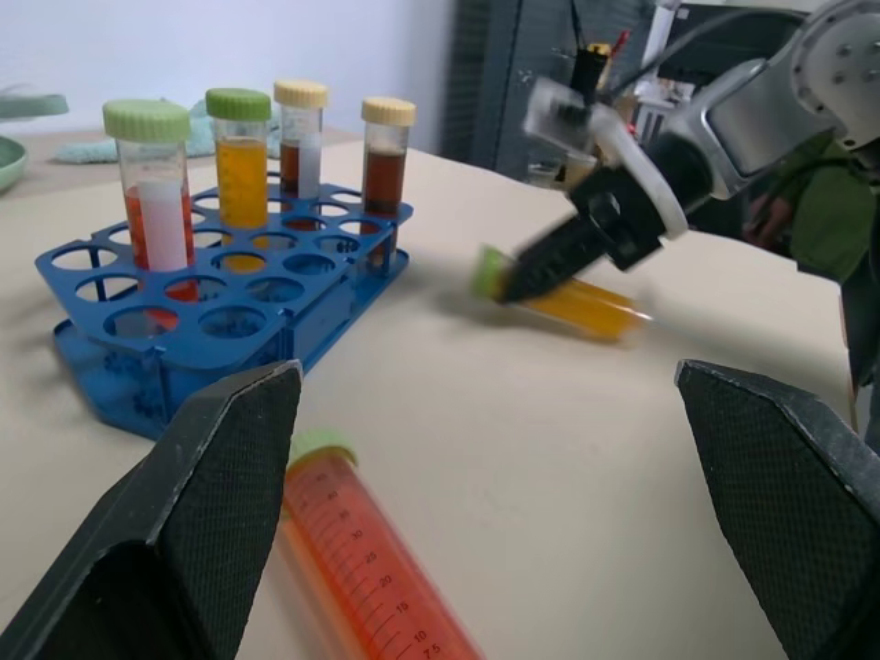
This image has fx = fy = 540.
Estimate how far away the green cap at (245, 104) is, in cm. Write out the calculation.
True size ≈ 3.3 cm
Opposite edges: (206, 104), (270, 104)
Apparent size = 270 − 206 = 64 px
Depth = focal length × true size ÷ apparent size = 540 × 3.3 ÷ 64 = 27.8 cm
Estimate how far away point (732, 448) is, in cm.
8.2
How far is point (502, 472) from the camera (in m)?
0.238
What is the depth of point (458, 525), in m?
0.209
